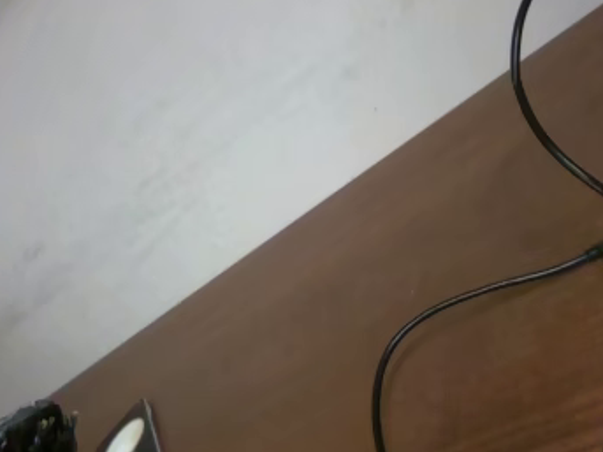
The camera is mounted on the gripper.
Going by depth from the camera, is the point at (x=378, y=250) the nearer one relative to the point at (x=157, y=292)? Write 1 for yes and 0 for no. 1
Estimate the camera's range to the point at (x=229, y=354). Roughly is fine. about 56 centimeters
The point at (x=239, y=37) and the point at (x=486, y=213): which one is nearer to the camera? the point at (x=486, y=213)
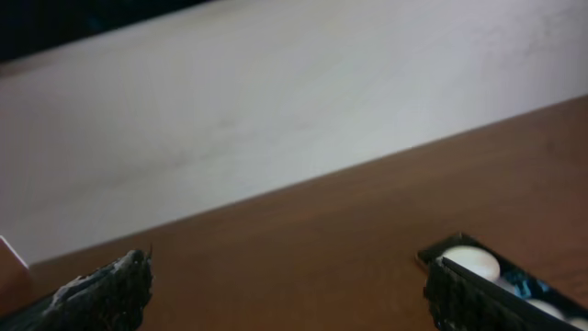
Going by depth from the camera, is the point at (x=519, y=262) the nearer one relative to the point at (x=161, y=101)? Write 1 for yes and 0 for no. 1
Estimate the camera's range to the point at (x=82, y=20). Roughly is fine. about 51 centimeters
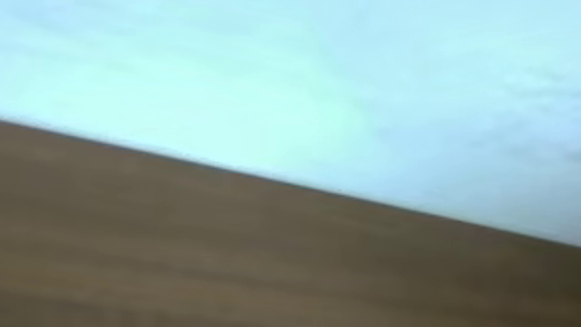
Going by depth from the camera, is the point at (x=119, y=292) the nearer one relative to the point at (x=424, y=111)? Write 1 for yes and 0 for no. 1
Estimate the camera's range to the point at (x=552, y=101). Roughly is fine. about 57 centimeters
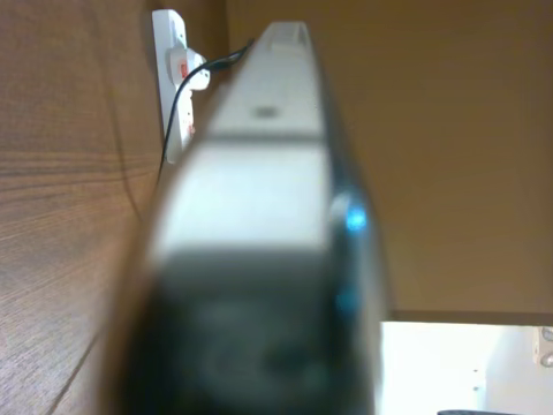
Going by depth from the camera, is the point at (x=490, y=31) the nearer one relative to the point at (x=164, y=103)? Write 1 for yes and 0 for no. 0
Estimate the camera's range to the point at (x=396, y=133). Roughly is fine. about 83 centimeters
